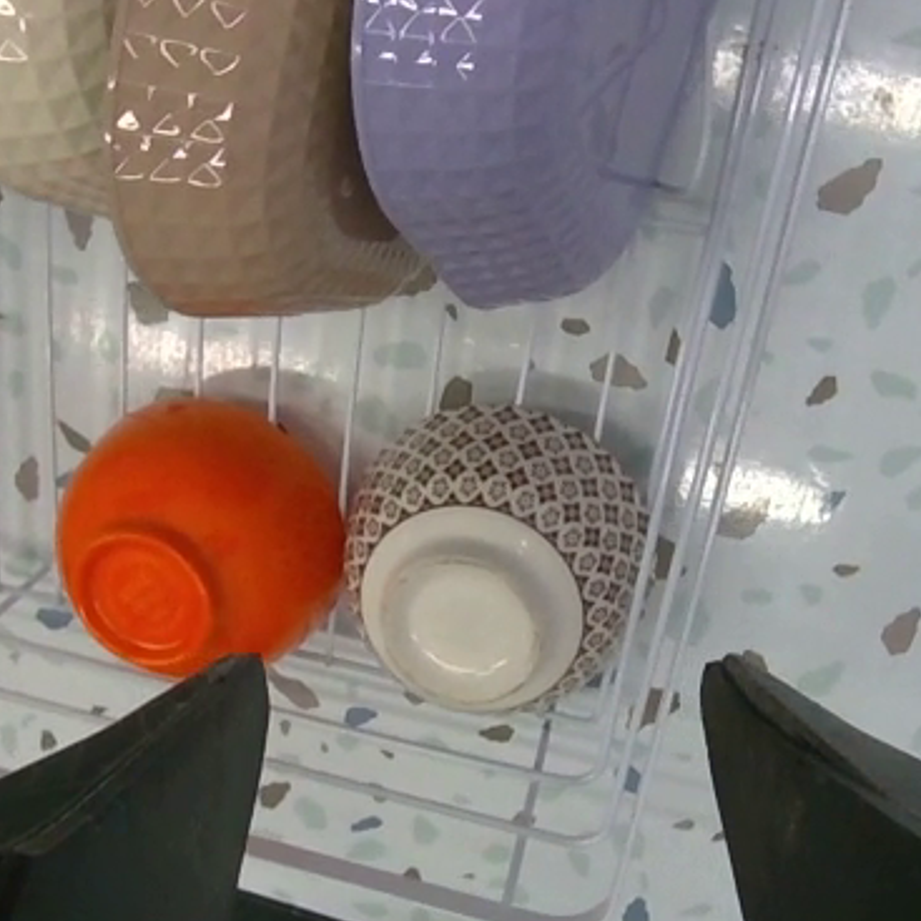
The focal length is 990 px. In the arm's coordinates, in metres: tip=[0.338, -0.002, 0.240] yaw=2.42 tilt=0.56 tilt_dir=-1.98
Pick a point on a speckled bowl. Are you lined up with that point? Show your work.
Speckled bowl: pixel (495, 525)
Spot straight below the gripper: (602, 398)
Gap right in the picture ≈ -0.027 m
Gap up in the picture ≈ -0.029 m
Picture right, in the arm's axes = (cos(yaw), sin(yaw)) = (cos(2.42), sin(2.42)) = (-0.751, 0.661)
Picture up, in the arm's axes = (-sin(yaw), cos(yaw)) = (-0.661, -0.751)
Move = gap right × picture right + gap up × picture up = -0.027 × (-0.751, 0.661) + (-0.029) × (-0.661, -0.751) = (0.039, 0.004) m
Target = tip + move = (0.338, -0.002) + (0.039, 0.004) = (0.377, 0.002) m
Length of the move = √(0.039² + 0.004²) = 0.039 m
Lined up (within 0.02 m)? 0.039 ≥ 0.02, so no
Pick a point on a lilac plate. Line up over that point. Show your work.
Lilac plate: pixel (523, 56)
Spot straight below the gripper: (602, 398)
Gap right in the picture ≈ -0.008 m
Gap up in the picture ≈ 0.093 m
Picture right, in the arm's axes = (cos(yaw), sin(yaw)) = (cos(2.42), sin(2.42)) = (-0.751, 0.661)
Picture up, in the arm's axes = (-sin(yaw), cos(yaw)) = (-0.661, -0.751)
Move = gap right × picture right + gap up × picture up = -0.008 × (-0.751, 0.661) + 0.093 × (-0.661, -0.751) = (-0.055, -0.075) m
Target = tip + move = (0.338, -0.002) + (-0.055, -0.075) = (0.283, -0.077) m
Length of the move = √((-0.055)² + (-0.075)²) = 0.093 m
Already lined up (within 0.02 m)? 0.093 ≥ 0.02, so no
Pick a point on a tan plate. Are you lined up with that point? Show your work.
Tan plate: pixel (244, 204)
Spot straight below the gripper: (602, 398)
Gap right in the picture ≈ -0.065 m
Gap up in the picture ≈ 0.065 m
Picture right, in the arm's axes = (cos(yaw), sin(yaw)) = (cos(2.42), sin(2.42)) = (-0.751, 0.661)
Picture up, in the arm's axes = (-sin(yaw), cos(yaw)) = (-0.661, -0.751)
Move = gap right × picture right + gap up × picture up = -0.065 × (-0.751, 0.661) + 0.065 × (-0.661, -0.751) = (0.006, -0.092) m
Target = tip + move = (0.338, -0.002) + (0.006, -0.092) = (0.344, -0.094) m
Length of the move = √(0.006² + (-0.092)²) = 0.092 m
Lined up (within 0.02 m)? 0.092 ≥ 0.02, so no
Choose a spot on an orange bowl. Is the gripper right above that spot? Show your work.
Orange bowl: pixel (199, 530)
Spot straight below the gripper: (602, 398)
Gap right in the picture ≈ -0.129 m
Gap up in the picture ≈ -0.039 m
Picture right, in the arm's axes = (cos(yaw), sin(yaw)) = (cos(2.42), sin(2.42)) = (-0.751, 0.661)
Picture up, in the arm's axes = (-sin(yaw), cos(yaw)) = (-0.661, -0.751)
Move = gap right × picture right + gap up × picture up = -0.129 × (-0.751, 0.661) + (-0.039) × (-0.661, -0.751) = (0.123, -0.056) m
Target = tip + move = (0.338, -0.002) + (0.123, -0.056) = (0.461, -0.058) m
Length of the move = √(0.123² + (-0.056)²) = 0.135 m
Lined up (within 0.02 m)? 0.135 ≥ 0.02, so no
